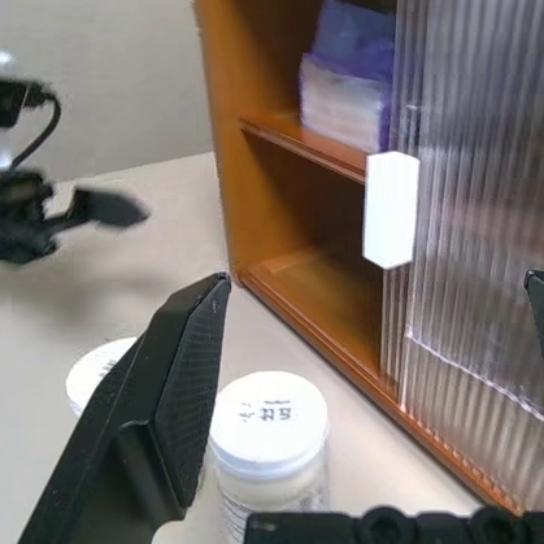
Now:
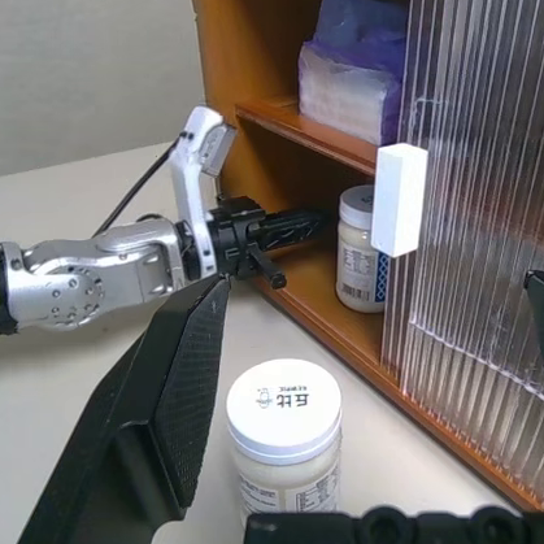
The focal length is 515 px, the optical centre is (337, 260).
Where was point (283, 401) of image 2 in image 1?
[266, 415]
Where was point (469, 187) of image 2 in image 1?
[460, 196]
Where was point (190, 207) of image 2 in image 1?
moved
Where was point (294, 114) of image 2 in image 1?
[295, 126]
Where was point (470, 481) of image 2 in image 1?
[468, 501]
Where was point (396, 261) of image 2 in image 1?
[392, 273]
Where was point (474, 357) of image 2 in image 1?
[470, 373]
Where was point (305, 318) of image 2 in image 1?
[306, 331]
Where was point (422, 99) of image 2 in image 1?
[411, 106]
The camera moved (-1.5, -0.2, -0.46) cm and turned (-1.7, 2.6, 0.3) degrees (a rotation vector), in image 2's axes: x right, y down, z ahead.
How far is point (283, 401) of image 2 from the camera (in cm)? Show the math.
Match in image 1: (266, 415)
Lens distortion: small
Corrected for the turn = (266, 415) rotated by (1.7, -2.6, -0.3) degrees = (243, 400)
Shift in x = 243 - 283 = -40 px
Pixels from centre = 243 - 337 = -94 px
Depth = (focal length * move right - pixels from centre * move ahead) / shift = (515 * (-1.5) - (-94) * (-0.46)) / (-40) = (-772.5 - 43.24) / (-40) = -815.74 / (-40) = 20.4 cm
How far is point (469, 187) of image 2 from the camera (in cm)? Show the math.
Match in image 1: (460, 196)
Lens distortion: small
Corrected for the turn = (460, 196) rotated by (1.7, -2.6, -0.3) degrees = (436, 181)
Shift in x = 436 - 469 = -33 px
Pixels from centre = 436 - 337 = 99 px
Depth = (focal length * move right - pixels from centre * move ahead) / shift = (515 * (-1.5) - 99 * (-0.46)) / (-33) = (-772.5 - (-45.54)) / (-33) = -726.96 / (-33) = 22.0 cm
